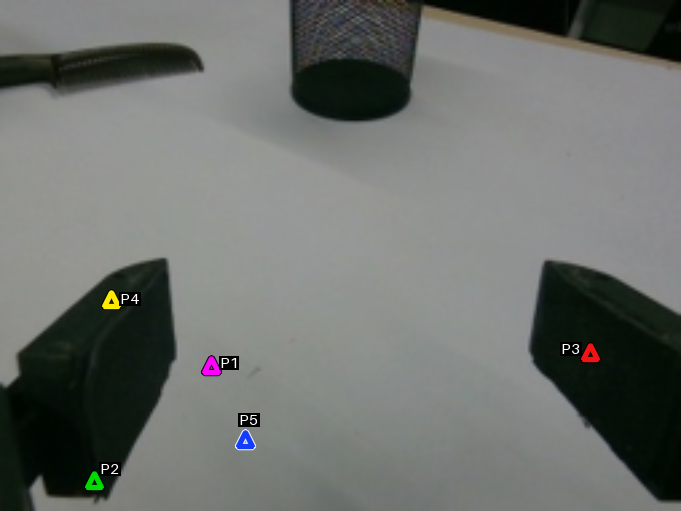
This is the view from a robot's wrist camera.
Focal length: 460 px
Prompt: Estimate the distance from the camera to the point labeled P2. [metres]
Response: 0.063m

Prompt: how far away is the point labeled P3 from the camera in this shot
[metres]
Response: 0.083m

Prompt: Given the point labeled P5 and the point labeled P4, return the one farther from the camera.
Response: the point labeled P5

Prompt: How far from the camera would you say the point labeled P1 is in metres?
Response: 0.167m

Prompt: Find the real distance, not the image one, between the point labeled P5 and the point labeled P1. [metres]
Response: 0.032m

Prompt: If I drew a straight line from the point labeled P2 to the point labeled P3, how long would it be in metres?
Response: 0.082m

